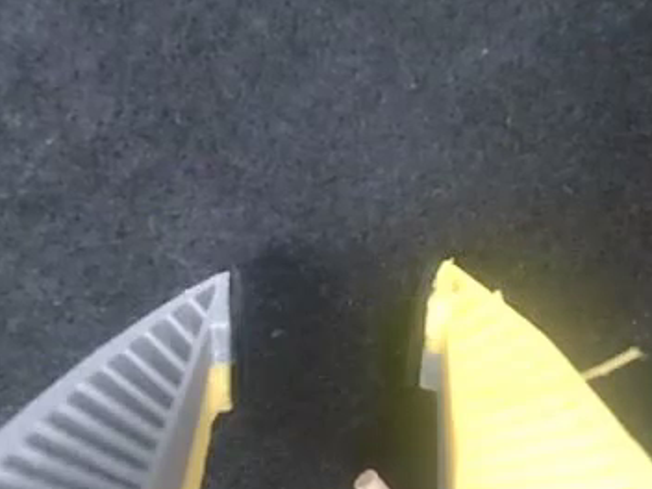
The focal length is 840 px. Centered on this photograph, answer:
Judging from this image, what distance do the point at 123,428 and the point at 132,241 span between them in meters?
0.035

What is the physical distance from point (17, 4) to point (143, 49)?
0.017 meters

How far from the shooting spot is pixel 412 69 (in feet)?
0.396

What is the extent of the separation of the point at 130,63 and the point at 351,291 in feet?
0.156

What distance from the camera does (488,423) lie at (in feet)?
0.323

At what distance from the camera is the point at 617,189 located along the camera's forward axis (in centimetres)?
13.0

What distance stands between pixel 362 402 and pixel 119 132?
0.057m

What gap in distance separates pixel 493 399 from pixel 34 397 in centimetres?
7.1

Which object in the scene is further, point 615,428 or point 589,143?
point 589,143

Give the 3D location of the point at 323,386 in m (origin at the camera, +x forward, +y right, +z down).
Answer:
(0.136, 0.000, 0.022)

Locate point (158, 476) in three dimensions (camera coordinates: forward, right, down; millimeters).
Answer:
(93, -18, 25)

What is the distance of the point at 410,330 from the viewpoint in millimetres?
134

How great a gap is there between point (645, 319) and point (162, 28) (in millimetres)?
89

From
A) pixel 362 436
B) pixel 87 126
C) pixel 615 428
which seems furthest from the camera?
pixel 362 436

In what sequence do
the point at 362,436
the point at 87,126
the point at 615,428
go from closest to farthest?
the point at 615,428 → the point at 87,126 → the point at 362,436

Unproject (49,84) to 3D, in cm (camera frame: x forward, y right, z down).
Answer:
(11.6, -3.9, -2.2)

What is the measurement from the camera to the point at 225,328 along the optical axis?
0.114 m

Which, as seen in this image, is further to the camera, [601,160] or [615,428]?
[601,160]

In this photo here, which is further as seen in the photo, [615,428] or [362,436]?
[362,436]

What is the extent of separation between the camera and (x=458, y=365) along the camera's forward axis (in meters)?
0.107

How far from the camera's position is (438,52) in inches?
4.74

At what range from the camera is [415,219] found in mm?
128

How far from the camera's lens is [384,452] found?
0.461ft
